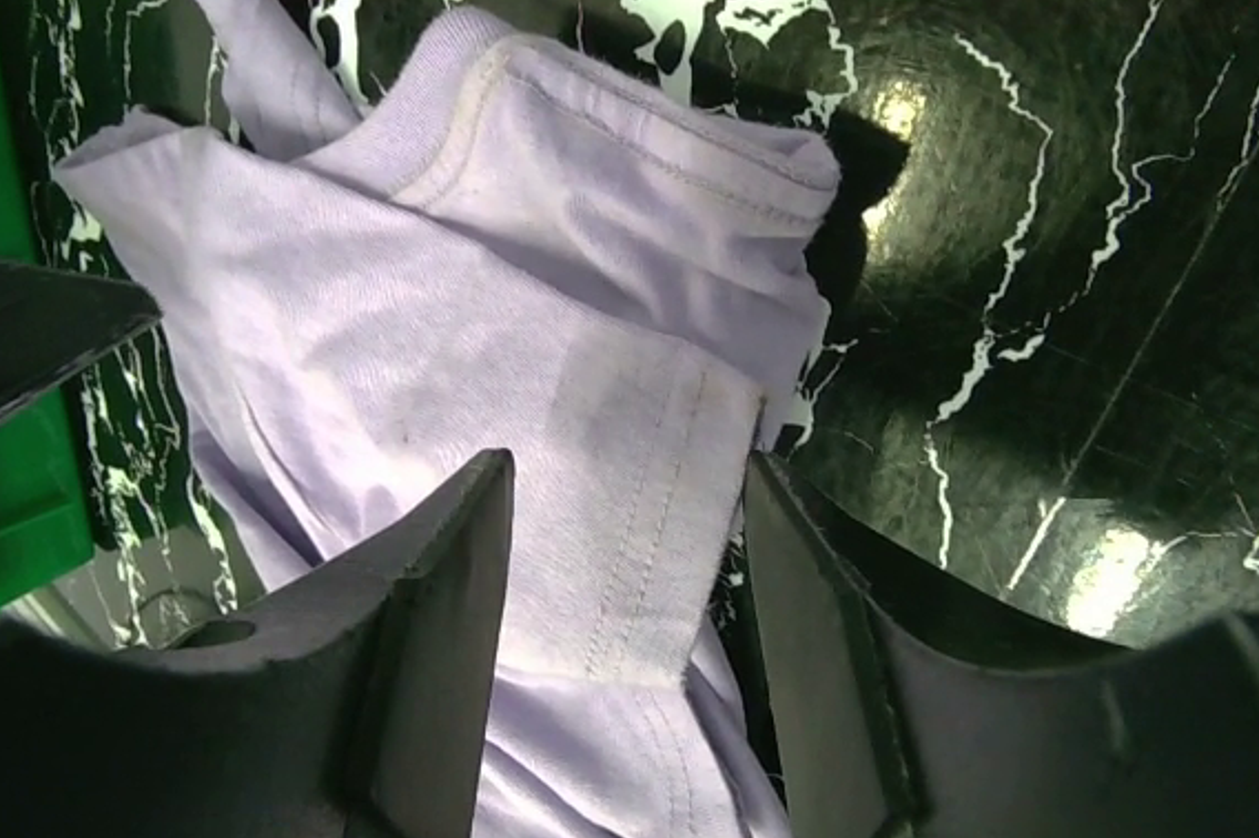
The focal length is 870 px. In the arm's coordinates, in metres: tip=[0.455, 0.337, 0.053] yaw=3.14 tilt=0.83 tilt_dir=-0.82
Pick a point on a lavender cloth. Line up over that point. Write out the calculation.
Lavender cloth: at (535, 260)
Where the gripper would land: (654, 450)
Error right in the image: about -0.032 m
Error up in the image: about 0.030 m
Image right, in the arm's axes = (cos(yaw), sin(yaw)) = (cos(3.14), sin(3.14)) = (-1.000, 0.002)
Image up, in the arm's axes = (-sin(yaw), cos(yaw)) = (-0.002, -1.000)
Move = error right * image right + error up * image up = -0.032 * (-1.000, 0.002) + 0.030 * (-0.002, -1.000) = (0.032, -0.030) m
New position = tip + move = (0.455, 0.337) + (0.032, -0.030) = (0.487, 0.307) m
Length of the move = sqrt(0.032^2 + (-0.030)^2) = 0.044 m
Lined up before the move (within 0.02 m)? 0.044 >= 0.02, so no
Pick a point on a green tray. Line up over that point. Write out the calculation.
Green tray: at (9, 499)
Where the gripper would land: (654, 450)
Error right in the image: about -0.368 m
Error up in the image: about -0.119 m
Image right, in the arm's axes = (cos(yaw), sin(yaw)) = (cos(3.14), sin(3.14)) = (-1.000, 0.002)
Image up, in the arm's axes = (-sin(yaw), cos(yaw)) = (-0.002, -1.000)
Move = error right * image right + error up * image up = -0.368 * (-1.000, 0.002) + (-0.119) * (-0.002, -1.000) = (0.368, 0.118) m
New position = tip + move = (0.455, 0.337) + (0.368, 0.118) = (0.823, 0.455) m
Length of the move = sqrt(0.368^2 + 0.118^2) = 0.386 m
Lined up before the move (within 0.02 m)? 0.386 >= 0.02, so no
